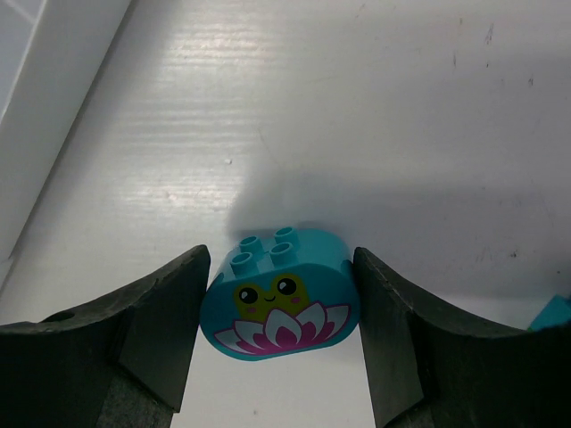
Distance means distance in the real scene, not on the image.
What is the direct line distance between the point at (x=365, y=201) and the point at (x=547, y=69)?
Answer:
3 in
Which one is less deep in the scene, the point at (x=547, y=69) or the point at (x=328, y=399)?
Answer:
the point at (x=547, y=69)
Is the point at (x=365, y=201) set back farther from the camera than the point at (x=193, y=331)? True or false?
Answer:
true
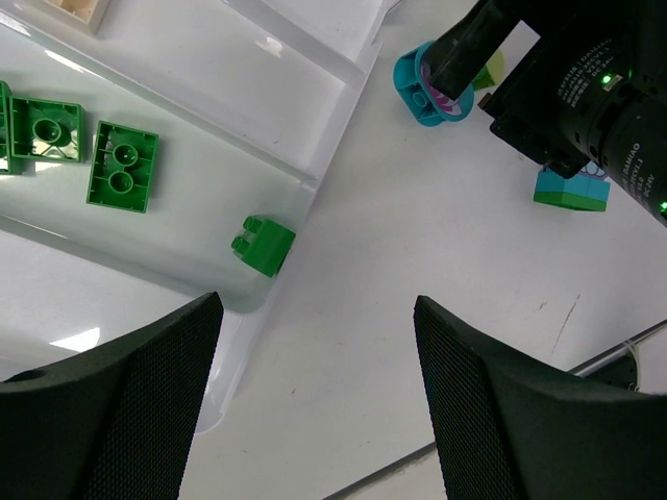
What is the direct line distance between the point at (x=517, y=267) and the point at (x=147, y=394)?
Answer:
15 in
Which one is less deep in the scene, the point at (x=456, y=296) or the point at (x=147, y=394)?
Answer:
the point at (x=147, y=394)
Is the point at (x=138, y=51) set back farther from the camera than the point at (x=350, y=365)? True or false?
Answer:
false
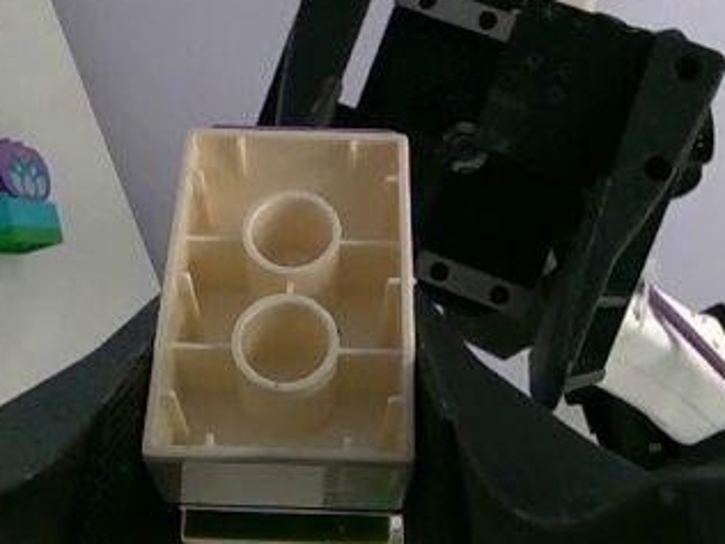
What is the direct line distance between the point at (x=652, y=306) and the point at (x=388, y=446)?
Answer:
16 in
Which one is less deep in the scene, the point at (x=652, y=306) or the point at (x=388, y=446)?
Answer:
the point at (x=388, y=446)
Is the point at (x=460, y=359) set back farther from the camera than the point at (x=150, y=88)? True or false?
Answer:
false
